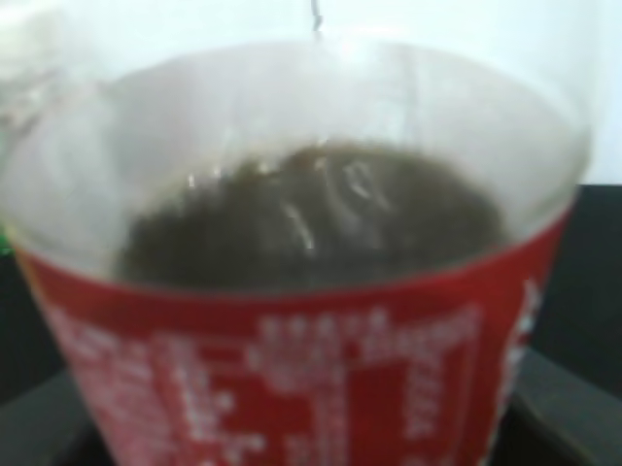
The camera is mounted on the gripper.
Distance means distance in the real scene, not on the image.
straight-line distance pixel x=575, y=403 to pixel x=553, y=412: 0.4 cm.
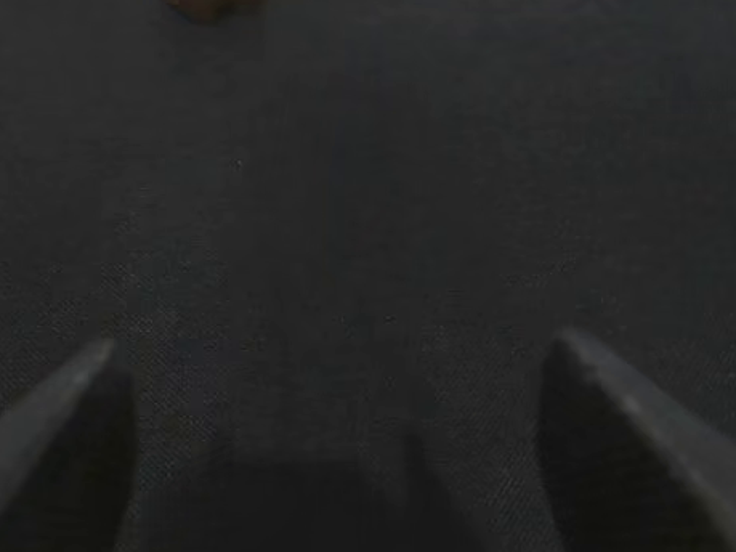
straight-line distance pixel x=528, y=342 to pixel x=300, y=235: 9.6 cm.
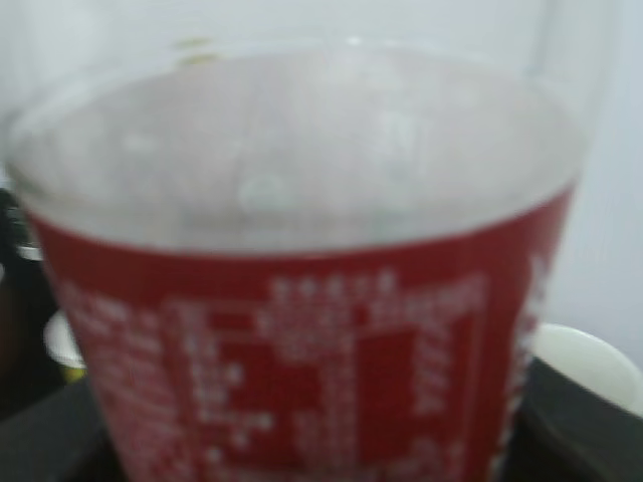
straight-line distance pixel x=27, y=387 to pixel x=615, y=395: 38.0 cm.
